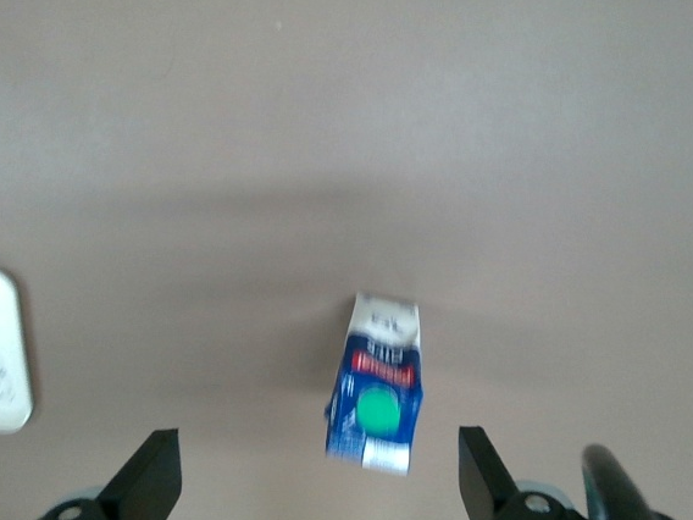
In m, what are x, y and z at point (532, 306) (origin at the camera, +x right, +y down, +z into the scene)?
(0.220, 0.056, 0.555)

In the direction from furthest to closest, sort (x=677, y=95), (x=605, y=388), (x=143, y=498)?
(x=605, y=388)
(x=677, y=95)
(x=143, y=498)

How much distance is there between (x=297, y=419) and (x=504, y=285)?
1.018 feet

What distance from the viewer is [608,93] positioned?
0.497 m

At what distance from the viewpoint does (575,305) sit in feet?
1.807

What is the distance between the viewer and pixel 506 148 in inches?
20.32

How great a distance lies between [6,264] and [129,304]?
0.161m

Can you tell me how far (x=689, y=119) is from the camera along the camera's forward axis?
1.630 ft

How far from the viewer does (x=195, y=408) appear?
61.3cm

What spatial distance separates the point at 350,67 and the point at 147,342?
41.3 cm

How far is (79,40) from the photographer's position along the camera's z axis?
520 mm

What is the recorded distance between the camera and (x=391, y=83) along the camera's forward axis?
509 millimetres

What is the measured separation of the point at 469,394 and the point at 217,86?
1.541 ft

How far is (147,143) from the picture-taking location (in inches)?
21.30

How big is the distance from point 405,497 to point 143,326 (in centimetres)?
40.9

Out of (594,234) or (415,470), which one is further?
(415,470)

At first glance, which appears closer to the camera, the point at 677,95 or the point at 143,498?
the point at 143,498

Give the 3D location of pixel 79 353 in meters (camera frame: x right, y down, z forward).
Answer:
(-0.343, 0.120, 0.606)

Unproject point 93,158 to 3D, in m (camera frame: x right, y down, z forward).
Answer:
(-0.294, -0.119, 0.549)

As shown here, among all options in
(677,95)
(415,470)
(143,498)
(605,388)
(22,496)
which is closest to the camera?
(143,498)

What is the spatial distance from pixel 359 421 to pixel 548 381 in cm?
30.1

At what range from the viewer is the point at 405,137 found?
0.521 m

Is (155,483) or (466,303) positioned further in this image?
(466,303)
